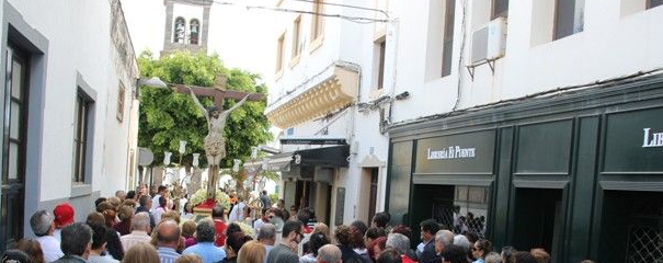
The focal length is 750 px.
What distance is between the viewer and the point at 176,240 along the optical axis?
594 centimetres

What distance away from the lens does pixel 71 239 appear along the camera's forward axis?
476 cm

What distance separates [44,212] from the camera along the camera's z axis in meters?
5.79

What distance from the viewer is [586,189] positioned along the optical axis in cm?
748

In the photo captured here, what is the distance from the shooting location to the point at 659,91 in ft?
21.2

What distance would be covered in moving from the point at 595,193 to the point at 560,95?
1282mm

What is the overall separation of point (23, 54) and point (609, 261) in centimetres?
594

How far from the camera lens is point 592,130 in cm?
749

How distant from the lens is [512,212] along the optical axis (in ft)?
29.4

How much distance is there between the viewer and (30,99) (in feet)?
23.4

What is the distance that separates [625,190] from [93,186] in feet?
27.5

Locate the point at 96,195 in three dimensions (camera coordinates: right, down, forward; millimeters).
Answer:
(-3942, 1077, 12574)

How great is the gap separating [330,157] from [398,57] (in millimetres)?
3618

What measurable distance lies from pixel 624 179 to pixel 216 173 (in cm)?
1074

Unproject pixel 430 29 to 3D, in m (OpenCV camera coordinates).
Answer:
(1.64, -1.71, 12.46)

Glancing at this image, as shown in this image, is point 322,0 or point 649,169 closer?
point 649,169

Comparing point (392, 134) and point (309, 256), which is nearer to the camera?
point (309, 256)

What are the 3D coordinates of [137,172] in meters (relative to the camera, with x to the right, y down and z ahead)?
(-7.38, 1.56, 28.46)

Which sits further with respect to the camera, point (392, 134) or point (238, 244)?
point (392, 134)

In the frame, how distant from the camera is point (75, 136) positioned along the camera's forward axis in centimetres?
1038

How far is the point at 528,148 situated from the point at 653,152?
2.24 metres

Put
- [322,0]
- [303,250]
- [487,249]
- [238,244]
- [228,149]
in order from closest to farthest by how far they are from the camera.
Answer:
[238,244] → [487,249] → [303,250] → [322,0] → [228,149]

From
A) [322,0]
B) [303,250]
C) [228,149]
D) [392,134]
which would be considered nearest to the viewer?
[303,250]
